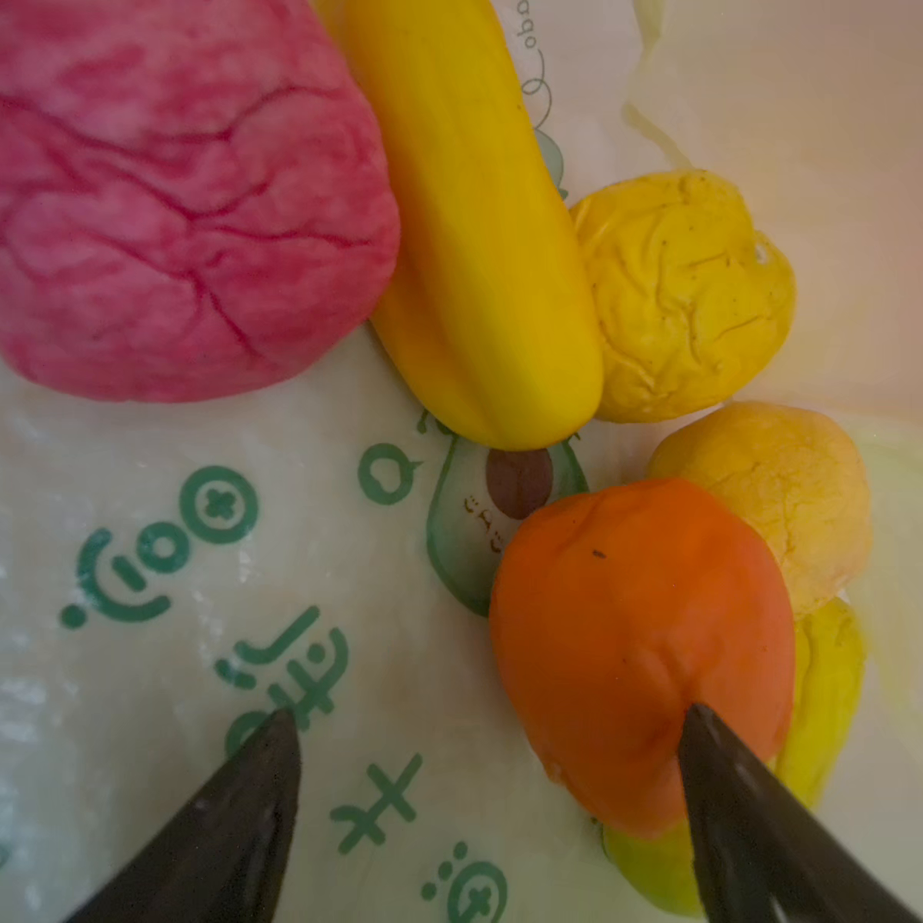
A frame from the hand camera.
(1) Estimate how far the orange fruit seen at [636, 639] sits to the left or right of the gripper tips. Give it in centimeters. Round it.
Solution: Right 3 centimeters.
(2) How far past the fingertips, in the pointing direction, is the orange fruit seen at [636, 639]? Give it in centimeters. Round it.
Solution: 1 centimeter.
